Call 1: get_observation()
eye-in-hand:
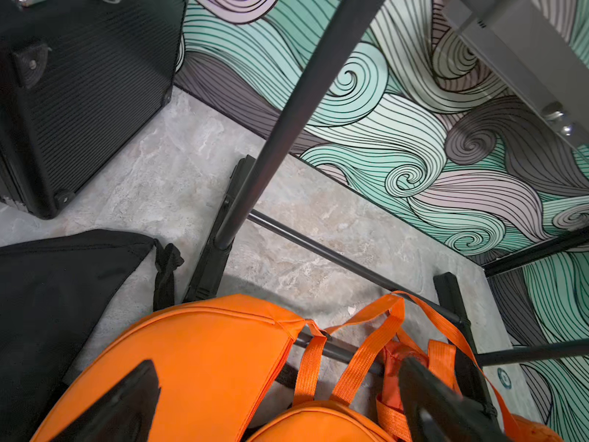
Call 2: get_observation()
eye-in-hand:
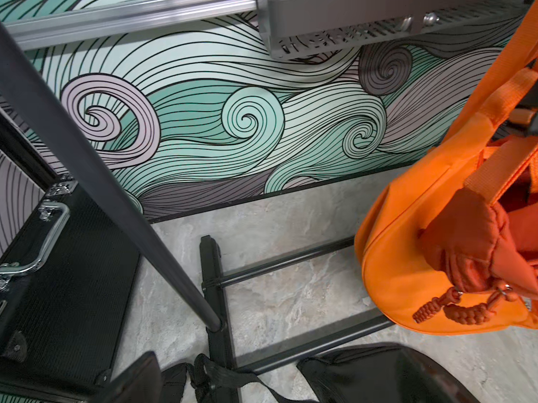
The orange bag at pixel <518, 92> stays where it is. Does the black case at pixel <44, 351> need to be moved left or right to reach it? Right
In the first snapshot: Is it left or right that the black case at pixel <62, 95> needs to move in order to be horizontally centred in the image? Right
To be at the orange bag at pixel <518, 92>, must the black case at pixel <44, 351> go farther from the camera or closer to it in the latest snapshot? Closer
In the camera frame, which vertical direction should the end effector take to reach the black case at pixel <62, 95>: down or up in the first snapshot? Up
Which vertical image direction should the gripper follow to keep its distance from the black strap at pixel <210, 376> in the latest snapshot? Up
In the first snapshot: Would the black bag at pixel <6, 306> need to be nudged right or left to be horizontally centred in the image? Right
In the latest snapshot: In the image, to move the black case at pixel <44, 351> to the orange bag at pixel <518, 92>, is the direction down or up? Up
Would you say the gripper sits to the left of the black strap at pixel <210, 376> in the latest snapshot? No
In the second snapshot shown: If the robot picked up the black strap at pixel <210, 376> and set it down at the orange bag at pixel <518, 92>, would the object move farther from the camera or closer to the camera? Closer
